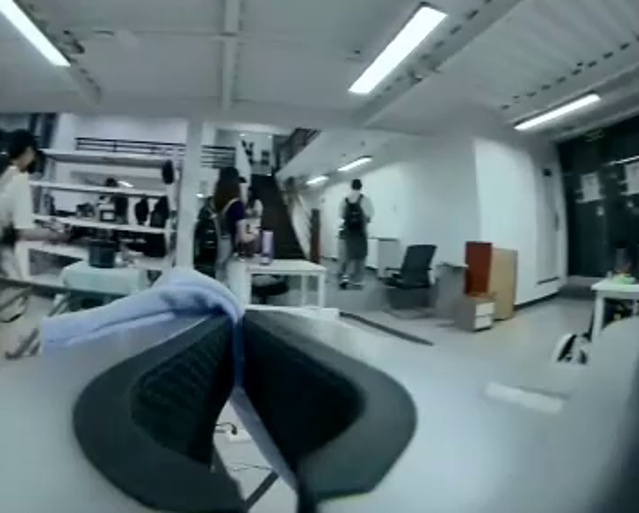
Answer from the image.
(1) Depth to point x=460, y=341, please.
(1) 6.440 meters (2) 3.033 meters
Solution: 2
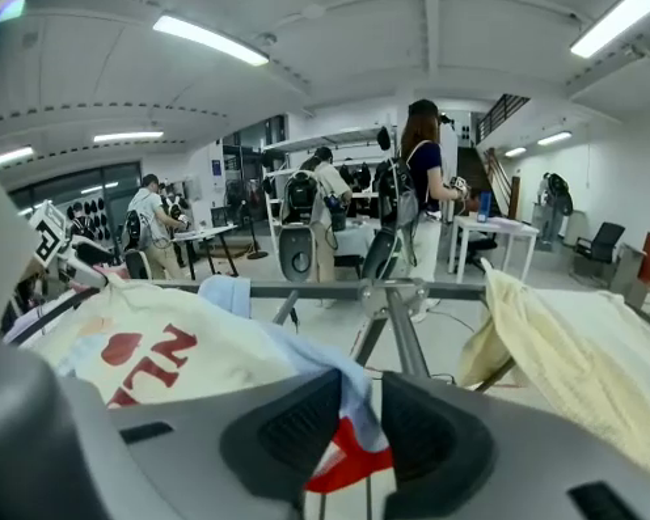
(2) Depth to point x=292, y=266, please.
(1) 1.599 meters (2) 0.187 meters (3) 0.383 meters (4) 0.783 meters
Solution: 1
